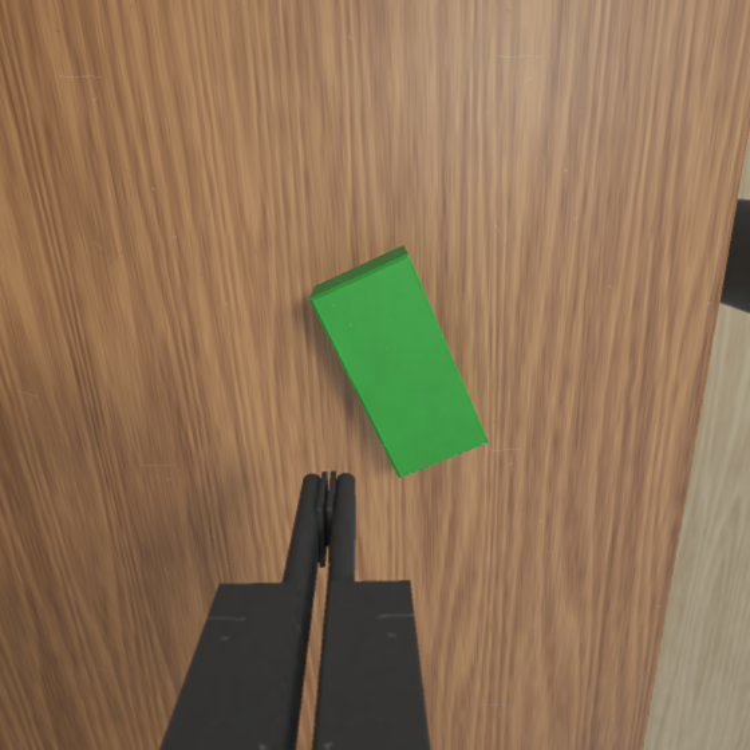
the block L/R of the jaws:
Right
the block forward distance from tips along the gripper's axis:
9.0 centimetres
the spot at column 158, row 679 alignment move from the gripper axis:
11.5 centimetres left, 20.0 centimetres down
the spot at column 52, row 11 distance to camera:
21.3 centimetres
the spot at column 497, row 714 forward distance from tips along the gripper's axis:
12.3 centimetres
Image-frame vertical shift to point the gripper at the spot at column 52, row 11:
Up
